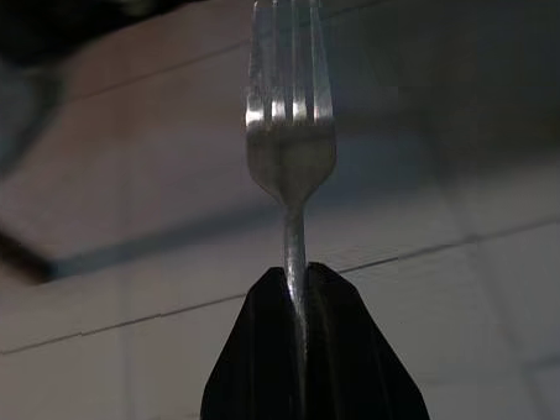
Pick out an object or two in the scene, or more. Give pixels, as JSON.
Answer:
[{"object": "silver fork", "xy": [288, 140]}]

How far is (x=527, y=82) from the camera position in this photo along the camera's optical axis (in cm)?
89.0

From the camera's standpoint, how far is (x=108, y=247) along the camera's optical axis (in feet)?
2.978

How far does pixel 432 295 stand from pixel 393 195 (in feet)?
0.604

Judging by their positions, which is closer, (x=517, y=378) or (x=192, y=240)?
(x=517, y=378)

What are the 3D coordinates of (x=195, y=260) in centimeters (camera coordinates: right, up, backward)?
(-14.2, -8.5, -84.0)

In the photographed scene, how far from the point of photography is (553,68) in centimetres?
89.3

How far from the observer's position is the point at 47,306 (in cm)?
87.0

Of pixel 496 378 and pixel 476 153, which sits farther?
pixel 476 153

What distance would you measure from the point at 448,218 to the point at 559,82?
31.7 cm

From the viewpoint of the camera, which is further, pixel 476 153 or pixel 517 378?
pixel 476 153

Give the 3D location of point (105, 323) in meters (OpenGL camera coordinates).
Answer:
(-0.285, -0.185, -0.799)

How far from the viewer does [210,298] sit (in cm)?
78.8

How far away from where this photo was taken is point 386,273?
2.494 ft

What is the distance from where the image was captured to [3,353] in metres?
0.839

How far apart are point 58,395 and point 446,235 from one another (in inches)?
25.48

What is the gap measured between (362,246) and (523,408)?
0.298 metres

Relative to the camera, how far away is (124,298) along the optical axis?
823 millimetres
